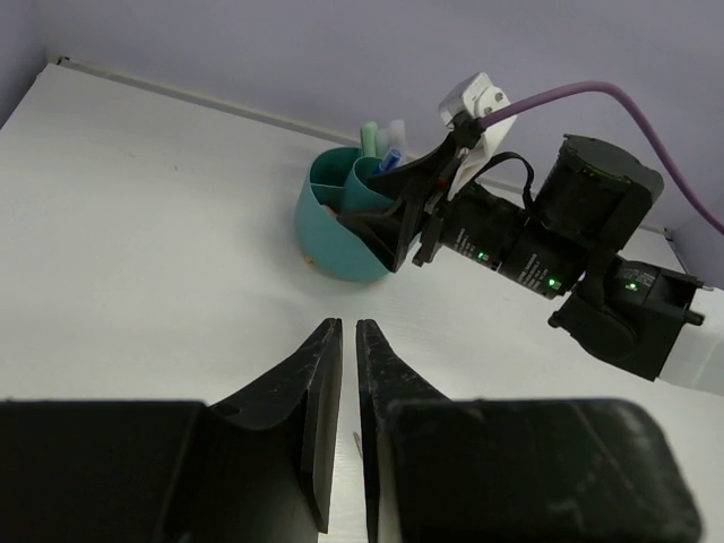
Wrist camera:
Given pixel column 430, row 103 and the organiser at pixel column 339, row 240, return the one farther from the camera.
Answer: pixel column 430, row 103
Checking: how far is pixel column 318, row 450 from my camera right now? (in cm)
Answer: 8.9 centimeters
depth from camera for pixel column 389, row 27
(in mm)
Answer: 596 millimeters
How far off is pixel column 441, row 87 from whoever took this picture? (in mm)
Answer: 669 millimeters
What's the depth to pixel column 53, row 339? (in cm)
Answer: 37.9 centimeters
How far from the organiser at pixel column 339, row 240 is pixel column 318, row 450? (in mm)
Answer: 385 millimeters
